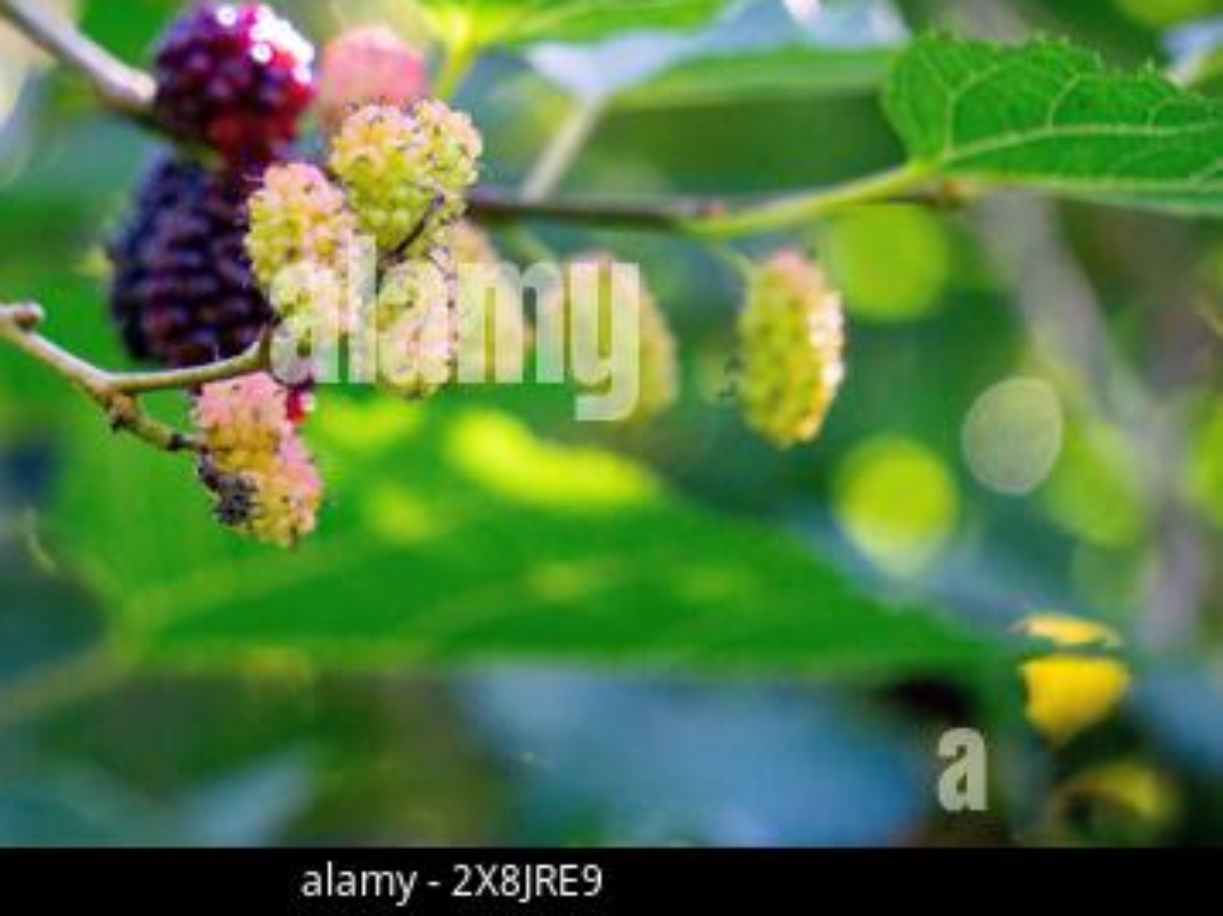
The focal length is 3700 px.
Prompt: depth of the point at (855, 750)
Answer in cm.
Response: About 50.7 centimeters from the camera.

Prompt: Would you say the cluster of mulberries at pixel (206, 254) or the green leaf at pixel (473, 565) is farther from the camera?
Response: I'd go with the green leaf.

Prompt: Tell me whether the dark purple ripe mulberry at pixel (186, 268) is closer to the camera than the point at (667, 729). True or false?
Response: true

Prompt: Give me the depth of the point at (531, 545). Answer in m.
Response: About 0.405 meters from the camera.

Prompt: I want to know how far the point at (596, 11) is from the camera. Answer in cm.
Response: It's about 36.5 centimeters away.

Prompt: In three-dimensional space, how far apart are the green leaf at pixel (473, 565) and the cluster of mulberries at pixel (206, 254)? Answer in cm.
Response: Somewhere around 8.5 centimeters.

